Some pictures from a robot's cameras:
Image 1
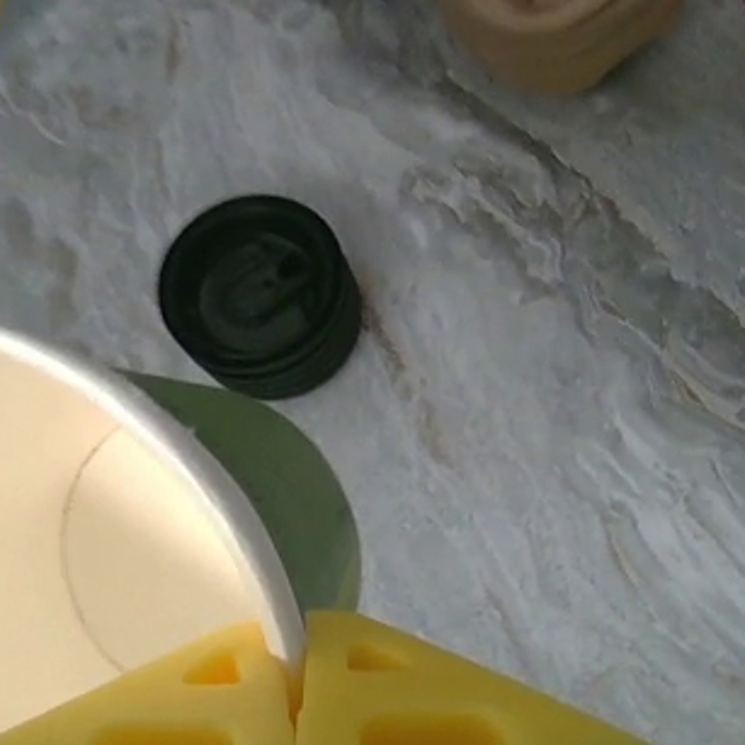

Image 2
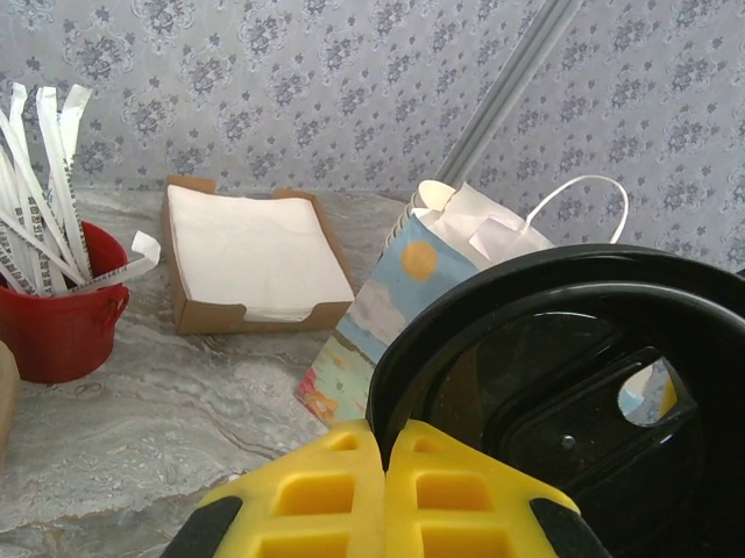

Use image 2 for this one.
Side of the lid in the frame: right.
